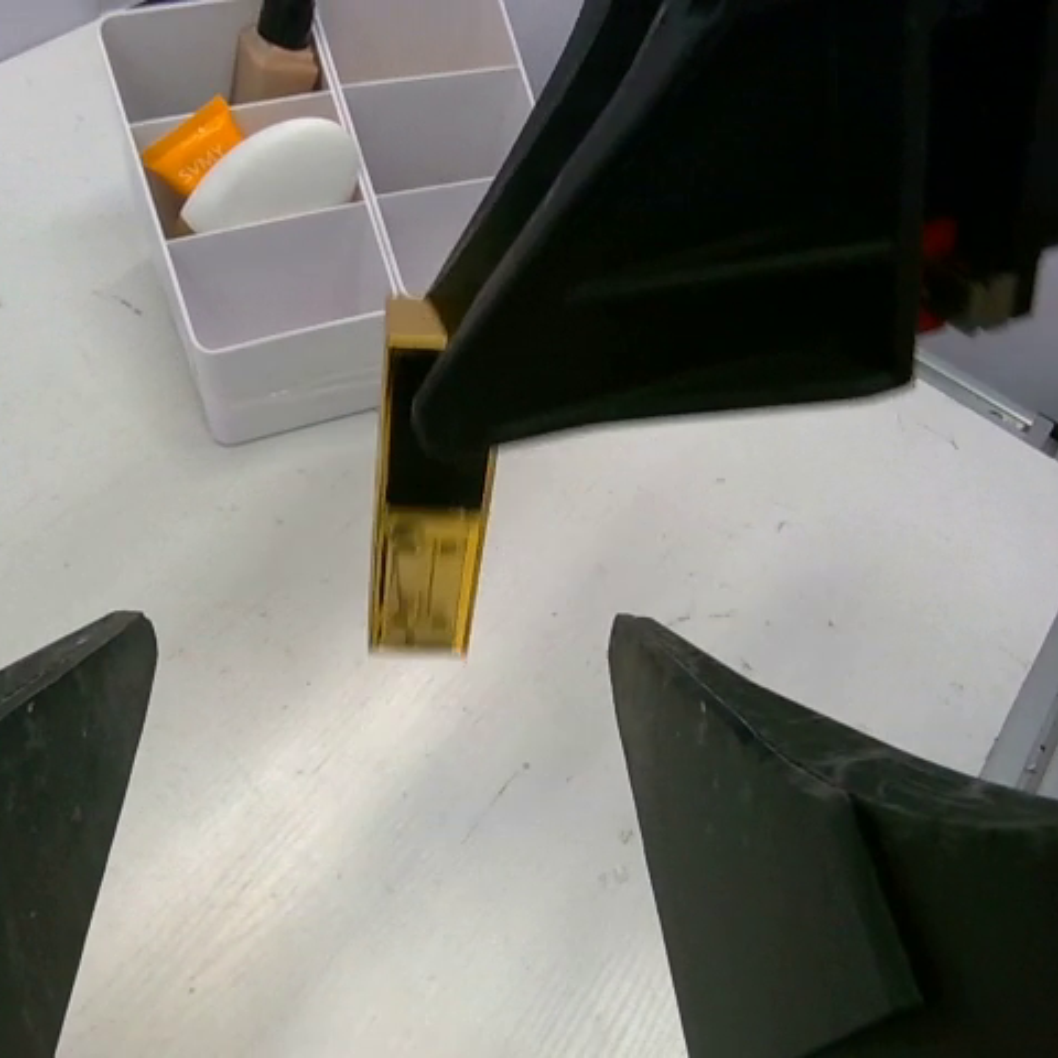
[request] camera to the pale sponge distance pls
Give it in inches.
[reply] around 14.6 in
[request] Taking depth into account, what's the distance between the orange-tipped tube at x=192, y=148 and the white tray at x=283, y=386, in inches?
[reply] around 4.4 in
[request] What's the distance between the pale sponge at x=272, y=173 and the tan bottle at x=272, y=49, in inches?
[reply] around 2.5 in
